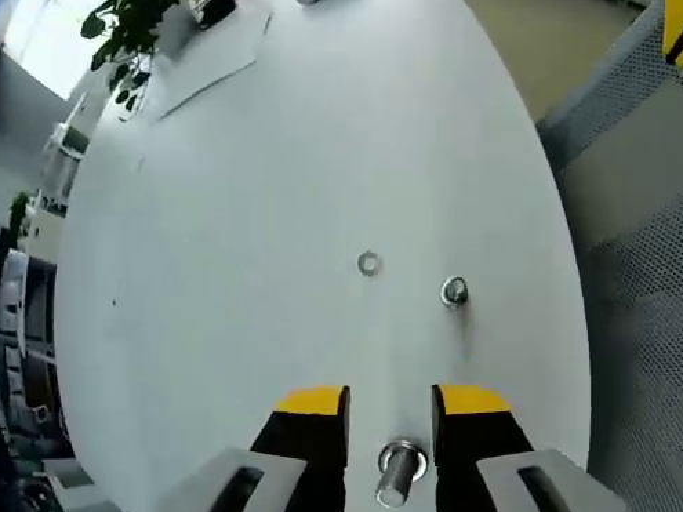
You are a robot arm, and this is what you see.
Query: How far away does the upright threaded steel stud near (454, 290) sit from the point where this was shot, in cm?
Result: 20 cm
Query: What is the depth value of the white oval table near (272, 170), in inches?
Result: 11 in
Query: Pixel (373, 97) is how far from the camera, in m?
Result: 0.27 m
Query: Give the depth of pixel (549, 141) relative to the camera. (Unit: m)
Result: 0.21 m
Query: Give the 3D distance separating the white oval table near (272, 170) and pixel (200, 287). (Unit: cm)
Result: 15 cm
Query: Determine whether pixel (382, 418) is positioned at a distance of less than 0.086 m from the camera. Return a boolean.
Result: False
